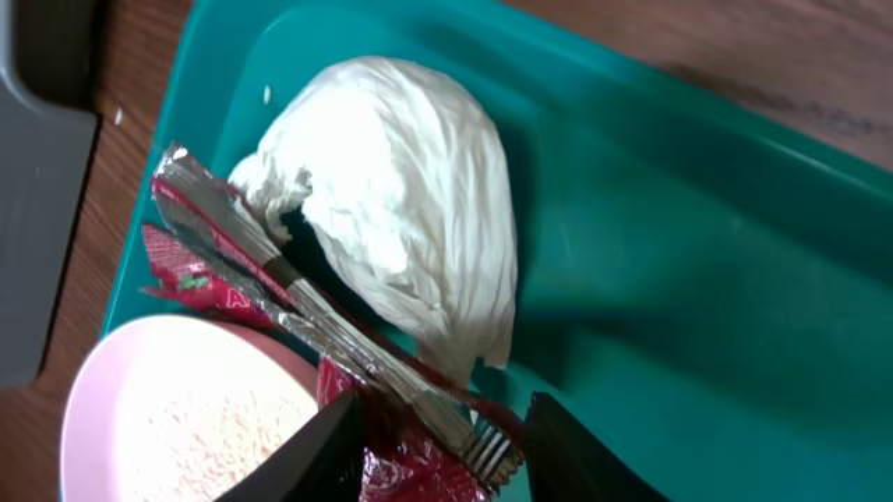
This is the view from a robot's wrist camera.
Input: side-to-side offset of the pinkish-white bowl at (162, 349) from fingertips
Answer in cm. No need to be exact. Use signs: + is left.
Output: +11
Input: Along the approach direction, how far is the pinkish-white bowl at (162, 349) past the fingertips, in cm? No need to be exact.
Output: 7
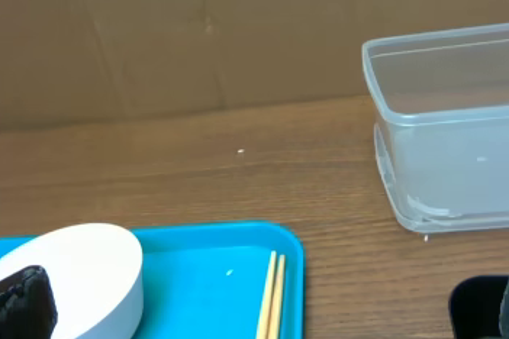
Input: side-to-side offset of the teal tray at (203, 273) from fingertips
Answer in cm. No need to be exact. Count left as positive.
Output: +6
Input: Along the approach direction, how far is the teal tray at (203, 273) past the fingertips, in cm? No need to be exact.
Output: 21
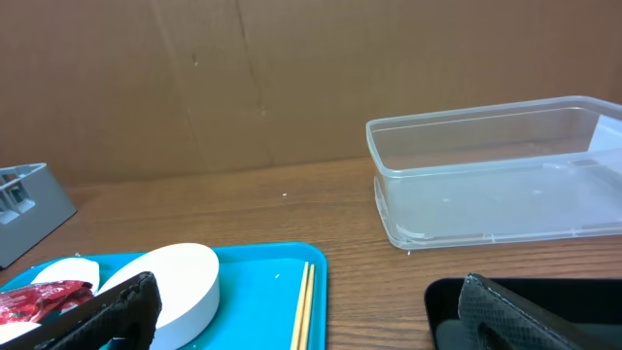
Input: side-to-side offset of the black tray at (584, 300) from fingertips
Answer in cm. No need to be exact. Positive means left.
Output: -22
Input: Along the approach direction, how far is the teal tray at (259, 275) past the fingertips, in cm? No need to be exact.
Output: 21
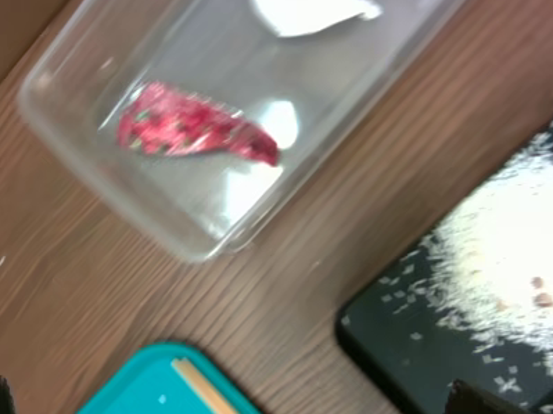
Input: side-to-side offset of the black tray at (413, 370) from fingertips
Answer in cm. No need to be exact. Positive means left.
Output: -15
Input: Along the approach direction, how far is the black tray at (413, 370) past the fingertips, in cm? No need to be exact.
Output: 21
